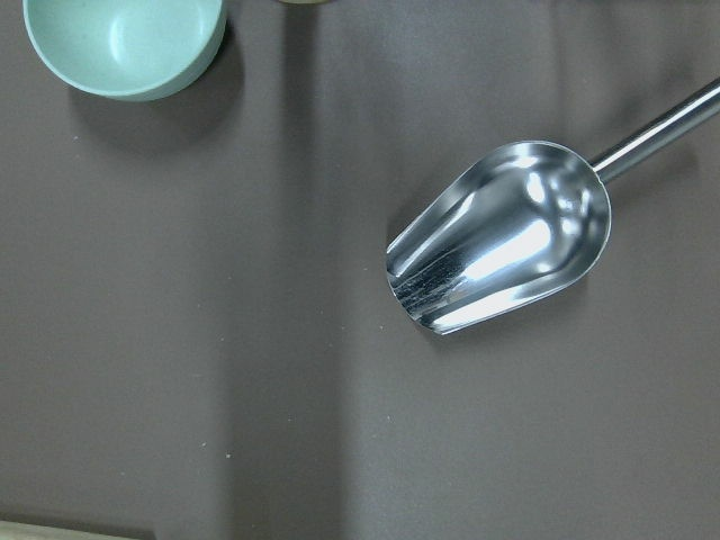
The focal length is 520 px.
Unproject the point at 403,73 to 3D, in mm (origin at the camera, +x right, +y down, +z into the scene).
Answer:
(30, -140, 373)

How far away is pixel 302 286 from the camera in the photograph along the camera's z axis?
37.2 centimetres

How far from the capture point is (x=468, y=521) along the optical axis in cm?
35.5

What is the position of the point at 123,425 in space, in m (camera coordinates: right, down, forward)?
(-0.172, 0.114, 0.376)

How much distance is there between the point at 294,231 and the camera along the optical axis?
14.72 inches

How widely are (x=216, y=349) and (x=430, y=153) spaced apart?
207mm

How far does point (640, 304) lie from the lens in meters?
0.354

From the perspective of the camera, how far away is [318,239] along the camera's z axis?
37.2 cm

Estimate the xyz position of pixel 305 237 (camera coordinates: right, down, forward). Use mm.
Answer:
(-40, -22, 373)

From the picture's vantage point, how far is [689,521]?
1.131 ft

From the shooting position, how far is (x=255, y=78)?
381mm

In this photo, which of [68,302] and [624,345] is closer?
[624,345]

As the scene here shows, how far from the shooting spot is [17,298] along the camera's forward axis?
386 mm

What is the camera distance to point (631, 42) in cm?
36.2

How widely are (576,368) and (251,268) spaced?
0.777 ft

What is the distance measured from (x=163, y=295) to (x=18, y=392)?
131 mm

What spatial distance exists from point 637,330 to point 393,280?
16.9cm

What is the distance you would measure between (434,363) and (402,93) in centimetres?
19.3

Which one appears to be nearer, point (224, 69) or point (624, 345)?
point (624, 345)

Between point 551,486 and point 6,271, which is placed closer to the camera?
point 551,486

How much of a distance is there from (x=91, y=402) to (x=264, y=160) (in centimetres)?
21.7
